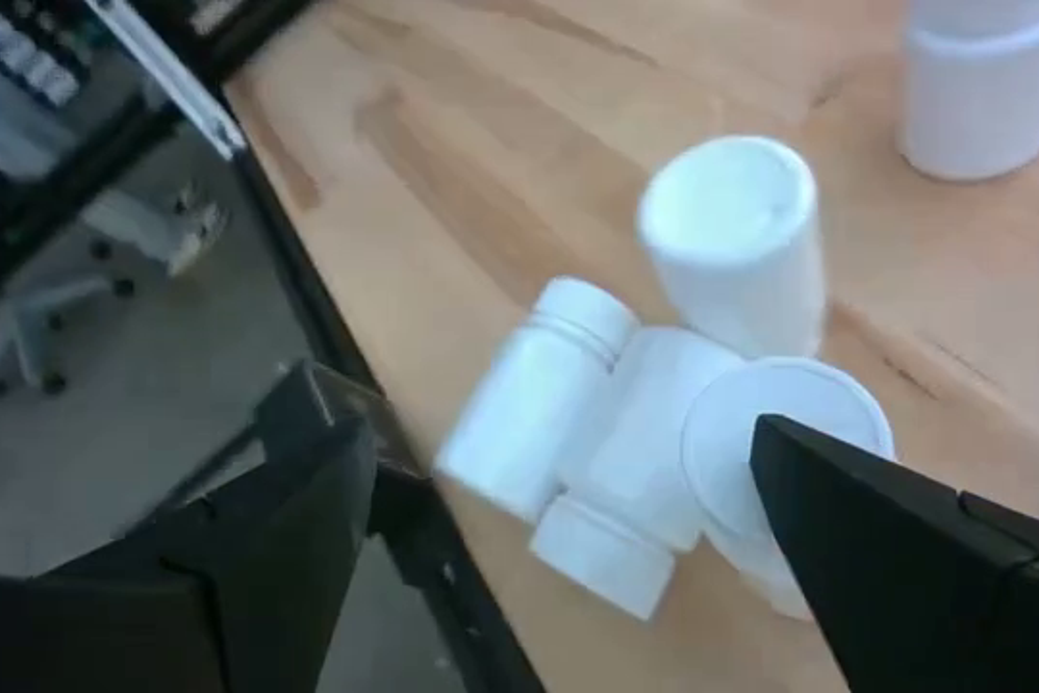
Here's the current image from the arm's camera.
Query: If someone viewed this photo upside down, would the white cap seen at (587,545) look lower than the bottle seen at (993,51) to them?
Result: no
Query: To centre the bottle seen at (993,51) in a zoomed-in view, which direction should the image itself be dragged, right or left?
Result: left
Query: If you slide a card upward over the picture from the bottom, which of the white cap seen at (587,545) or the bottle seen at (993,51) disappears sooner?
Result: the white cap
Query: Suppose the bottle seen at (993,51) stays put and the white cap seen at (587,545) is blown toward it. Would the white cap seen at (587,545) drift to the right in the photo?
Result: yes
